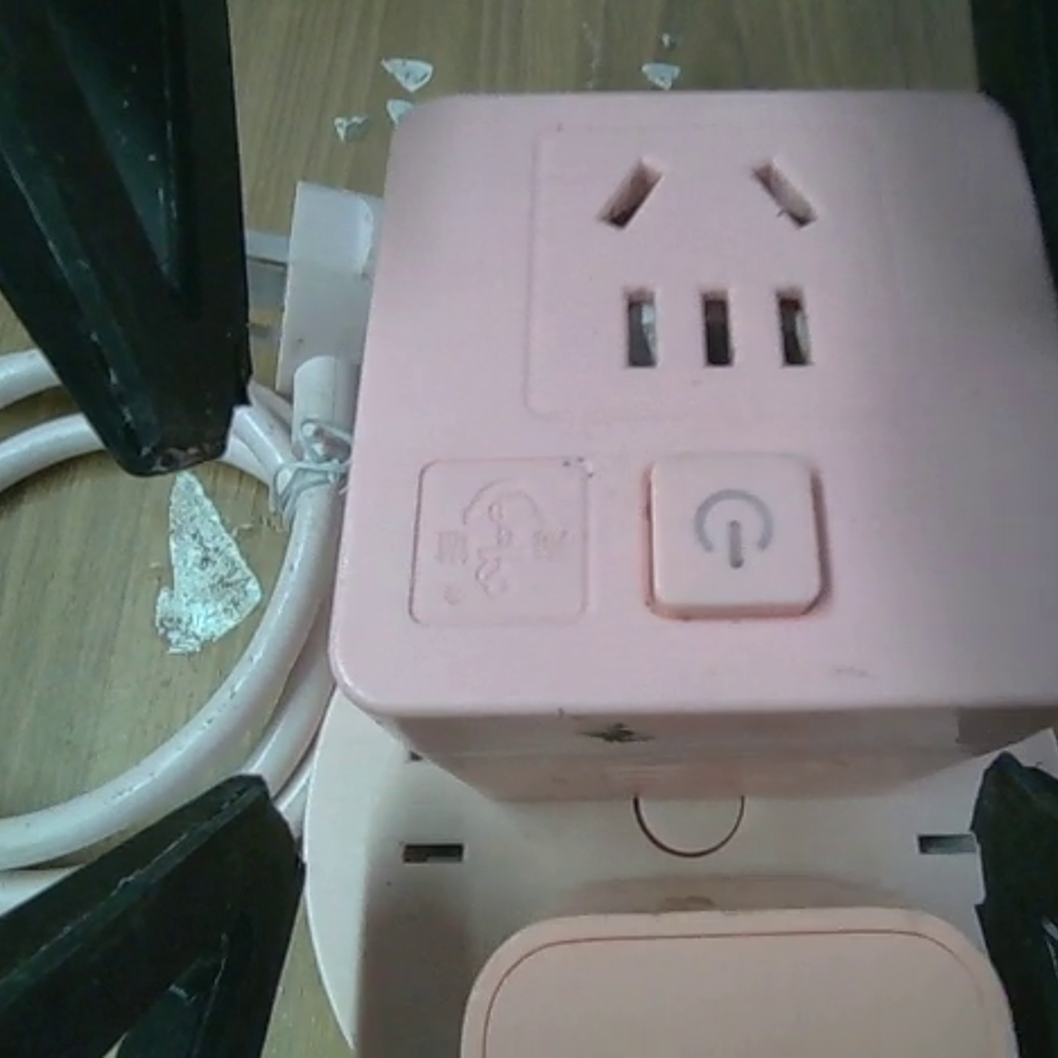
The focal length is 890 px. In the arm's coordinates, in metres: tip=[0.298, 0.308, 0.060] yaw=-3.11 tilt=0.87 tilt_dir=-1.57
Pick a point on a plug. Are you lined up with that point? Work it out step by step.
Plug: at (731, 503)
Where the gripper would land, going straight down: (636, 822)
Error right in the picture ≈ 0.007 m
Error up in the picture ≈ 0.019 m
Picture right, in the arm's axes = (cos(yaw), sin(yaw)) = (cos(-3.11), sin(-3.11)) = (-1.000, -0.032)
Picture up, in the arm's axes = (-sin(yaw), cos(yaw)) = (0.032, -1.000)
Move = error right × picture right + error up × picture up = 0.007 × (-1.000, -0.032) + 0.019 × (0.032, -1.000) = (-0.006, -0.019) m
Target = tip + move = (0.298, 0.308) + (-0.006, -0.019) = (0.292, 0.289) m
Distance to move = √((-0.006)² + (-0.019)²) = 0.01992 m
Lined up (within 0.02 m)? 0.01992 < 0.02, so yes
